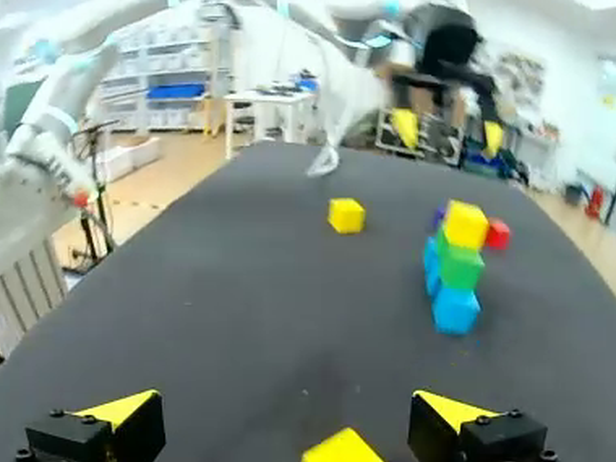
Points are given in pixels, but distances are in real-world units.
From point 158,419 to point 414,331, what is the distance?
226 mm

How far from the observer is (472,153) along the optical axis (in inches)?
149.20

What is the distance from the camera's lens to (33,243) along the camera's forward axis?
17.57 inches

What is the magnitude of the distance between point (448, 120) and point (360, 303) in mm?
2632

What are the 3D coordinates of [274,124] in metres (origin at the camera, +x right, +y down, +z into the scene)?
(-0.384, -1.281, 3.938)

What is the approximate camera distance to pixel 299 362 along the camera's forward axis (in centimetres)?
22.9

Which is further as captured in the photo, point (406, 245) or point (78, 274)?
point (78, 274)

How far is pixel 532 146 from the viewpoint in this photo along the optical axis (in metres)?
3.938

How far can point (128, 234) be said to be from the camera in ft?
6.332

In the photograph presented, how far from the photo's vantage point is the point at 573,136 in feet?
12.046

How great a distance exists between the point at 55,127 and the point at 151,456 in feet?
2.137

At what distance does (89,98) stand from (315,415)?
2.408 feet

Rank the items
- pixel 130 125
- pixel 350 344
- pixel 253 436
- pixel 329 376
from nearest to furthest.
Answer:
pixel 253 436 → pixel 329 376 → pixel 350 344 → pixel 130 125

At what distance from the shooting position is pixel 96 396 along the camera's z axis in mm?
176

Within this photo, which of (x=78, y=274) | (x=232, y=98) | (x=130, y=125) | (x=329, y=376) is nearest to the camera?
(x=329, y=376)

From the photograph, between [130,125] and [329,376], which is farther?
[130,125]

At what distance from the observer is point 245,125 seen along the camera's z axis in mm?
4055

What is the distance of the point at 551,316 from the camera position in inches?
11.73

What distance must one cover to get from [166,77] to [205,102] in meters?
0.909

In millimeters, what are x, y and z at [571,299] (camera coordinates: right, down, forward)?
(332, 72, 332)

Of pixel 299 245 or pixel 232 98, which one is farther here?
pixel 232 98

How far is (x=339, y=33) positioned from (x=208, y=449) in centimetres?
57.6

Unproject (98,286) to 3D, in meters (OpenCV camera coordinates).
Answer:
(-0.201, 0.047, 0.281)
